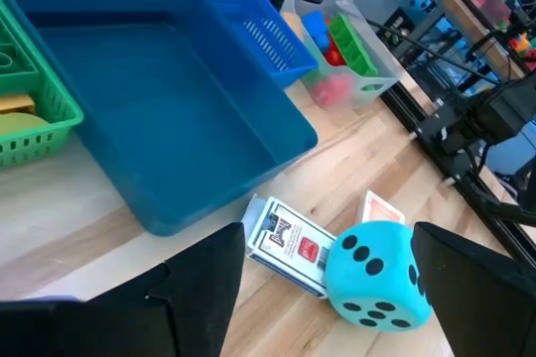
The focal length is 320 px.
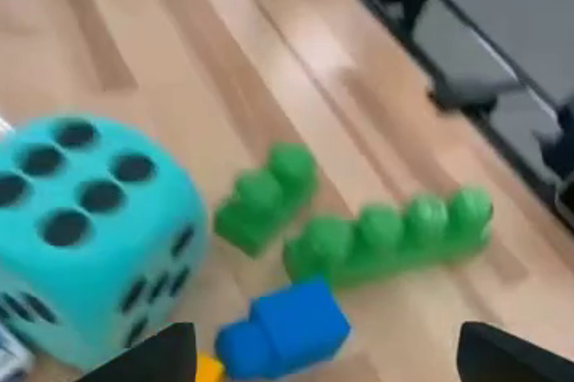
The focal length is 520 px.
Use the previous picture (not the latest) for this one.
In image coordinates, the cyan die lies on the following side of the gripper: right.
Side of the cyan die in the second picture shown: left.
